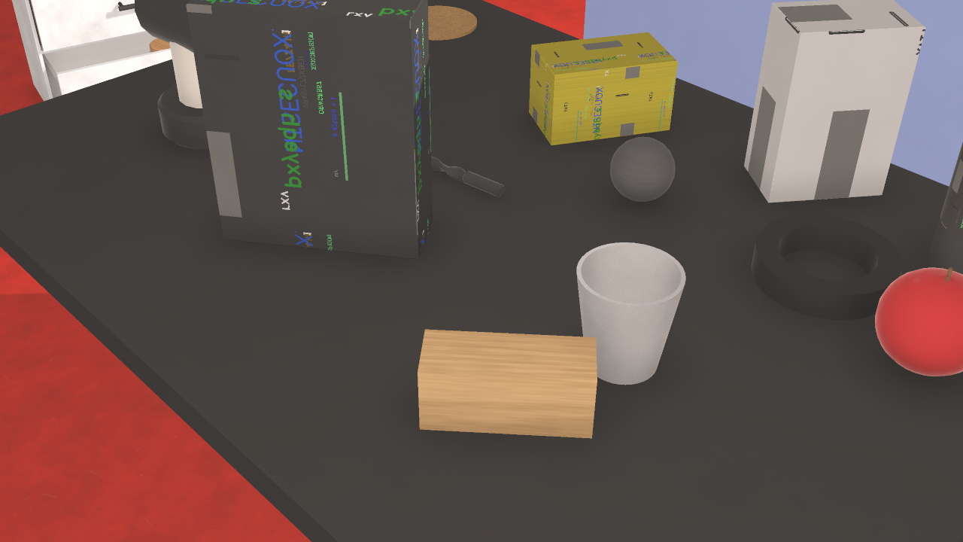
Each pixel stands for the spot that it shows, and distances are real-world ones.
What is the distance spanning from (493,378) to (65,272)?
389 mm

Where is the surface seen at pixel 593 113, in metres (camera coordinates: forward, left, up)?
(1.027, -0.107, 0.151)

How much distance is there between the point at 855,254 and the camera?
34.55 inches

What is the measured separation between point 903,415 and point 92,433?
128.9cm

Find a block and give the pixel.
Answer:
(507, 383)

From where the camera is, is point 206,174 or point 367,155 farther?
point 206,174

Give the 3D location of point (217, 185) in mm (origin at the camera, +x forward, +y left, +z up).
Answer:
(870, 214, 69)

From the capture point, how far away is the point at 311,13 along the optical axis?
769 mm

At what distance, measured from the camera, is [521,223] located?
92.5 cm

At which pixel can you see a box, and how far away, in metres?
(830, 98), 0.899 metres

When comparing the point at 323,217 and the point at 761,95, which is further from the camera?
the point at 761,95

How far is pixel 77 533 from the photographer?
1.497m

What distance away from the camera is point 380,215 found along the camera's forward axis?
860 millimetres

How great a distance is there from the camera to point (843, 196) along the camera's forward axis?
0.960 m

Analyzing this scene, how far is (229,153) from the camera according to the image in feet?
2.788

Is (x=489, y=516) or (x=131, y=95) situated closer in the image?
(x=489, y=516)

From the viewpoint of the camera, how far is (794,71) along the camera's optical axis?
88.0 centimetres

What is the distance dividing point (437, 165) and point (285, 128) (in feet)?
0.646

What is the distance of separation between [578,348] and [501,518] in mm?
124
